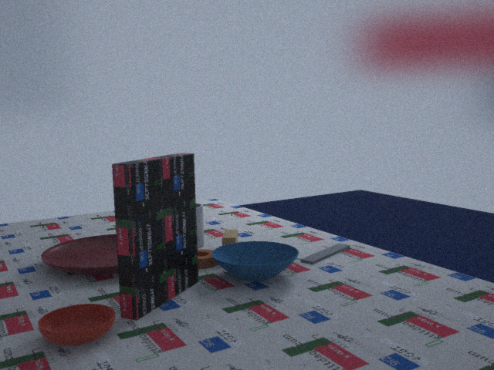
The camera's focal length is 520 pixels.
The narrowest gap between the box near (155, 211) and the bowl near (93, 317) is 0.023 metres.
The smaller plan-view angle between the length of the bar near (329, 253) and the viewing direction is 40°.
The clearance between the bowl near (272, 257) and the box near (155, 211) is 0.026 metres.
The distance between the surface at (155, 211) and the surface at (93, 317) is 0.168 metres.
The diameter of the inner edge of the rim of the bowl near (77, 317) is 0.091 metres.
